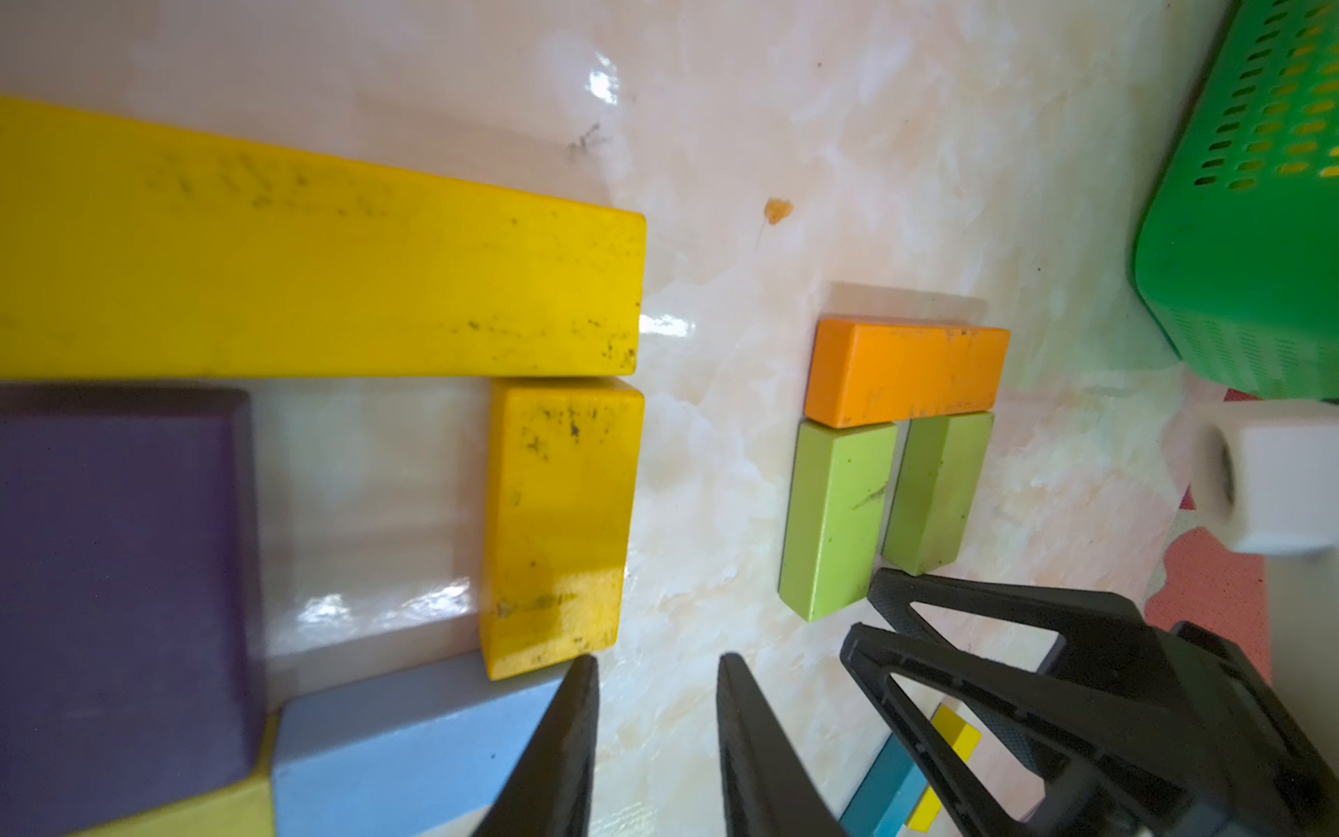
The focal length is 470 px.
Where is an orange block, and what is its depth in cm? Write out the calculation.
Location: (890, 370)
Edge pixels: (904, 419), (910, 323)
Apparent size = √((910 − 904)² + (419 − 323)²) = 96 px
Actual size ≈ 2.8 cm
Distance = focal length × actual size / apparent size = 470 × 2.8 / 96 = 13.7 cm
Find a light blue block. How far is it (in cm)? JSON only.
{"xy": [397, 751], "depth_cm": 9.1}
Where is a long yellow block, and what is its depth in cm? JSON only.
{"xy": [197, 254], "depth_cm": 6.0}
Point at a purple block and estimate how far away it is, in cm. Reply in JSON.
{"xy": [132, 672], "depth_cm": 6.7}
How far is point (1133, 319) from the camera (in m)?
0.259
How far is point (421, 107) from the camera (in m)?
0.080
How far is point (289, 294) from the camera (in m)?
0.066
